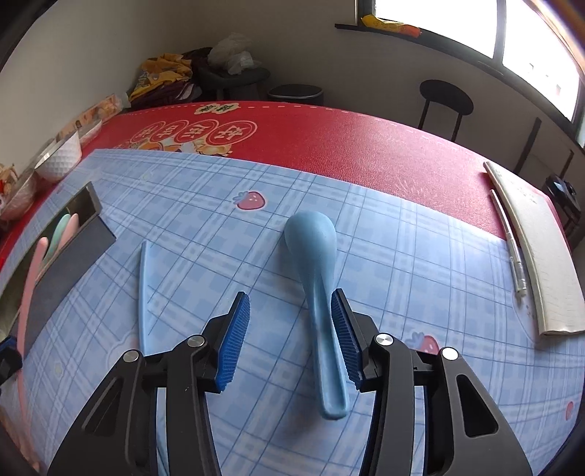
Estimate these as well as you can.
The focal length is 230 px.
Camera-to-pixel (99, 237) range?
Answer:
about 15.8cm
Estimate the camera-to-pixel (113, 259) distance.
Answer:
about 16.4cm
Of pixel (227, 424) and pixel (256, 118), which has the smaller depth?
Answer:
pixel (227, 424)
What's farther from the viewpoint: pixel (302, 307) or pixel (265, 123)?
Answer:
pixel (265, 123)
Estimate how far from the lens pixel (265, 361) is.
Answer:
about 11.7cm
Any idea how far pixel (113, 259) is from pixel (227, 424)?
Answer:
about 17.0cm
